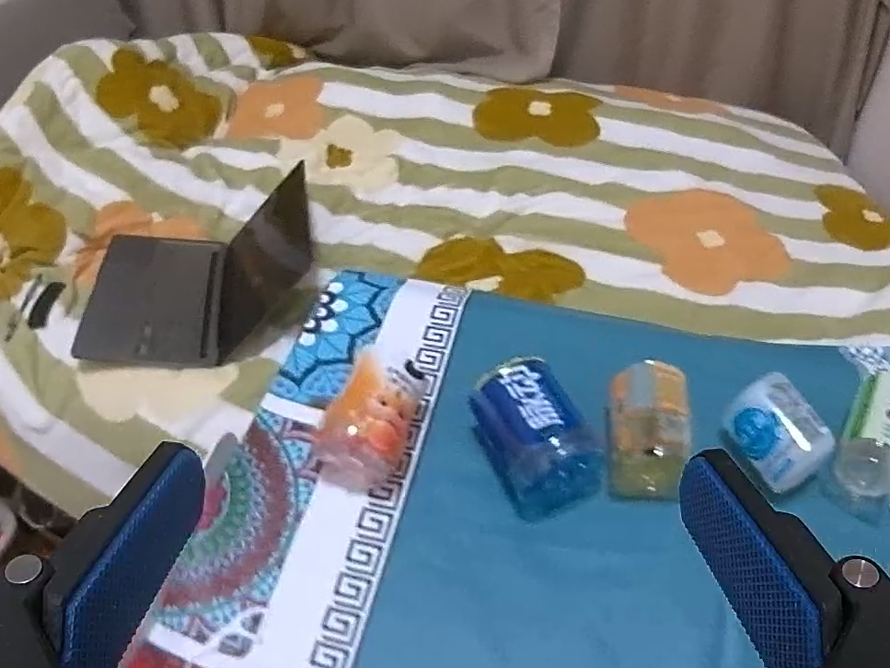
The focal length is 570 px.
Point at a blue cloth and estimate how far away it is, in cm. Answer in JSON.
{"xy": [541, 626], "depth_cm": 30.1}
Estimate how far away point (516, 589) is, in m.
0.32
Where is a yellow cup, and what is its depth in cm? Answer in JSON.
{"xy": [648, 427], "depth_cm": 34.6}
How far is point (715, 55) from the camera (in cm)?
132.8
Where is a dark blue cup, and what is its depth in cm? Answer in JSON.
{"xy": [536, 437], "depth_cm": 34.1}
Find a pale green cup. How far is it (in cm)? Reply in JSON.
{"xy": [874, 427], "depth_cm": 33.0}
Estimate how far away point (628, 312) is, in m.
0.77
